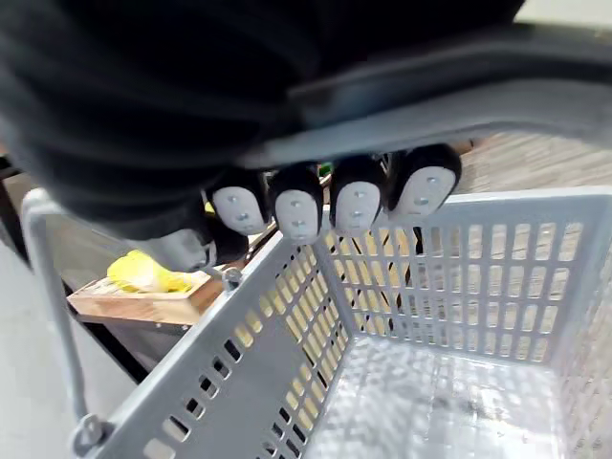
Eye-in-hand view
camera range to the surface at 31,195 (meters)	0.116
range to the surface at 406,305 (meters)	0.312
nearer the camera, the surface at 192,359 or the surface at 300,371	surface at 192,359
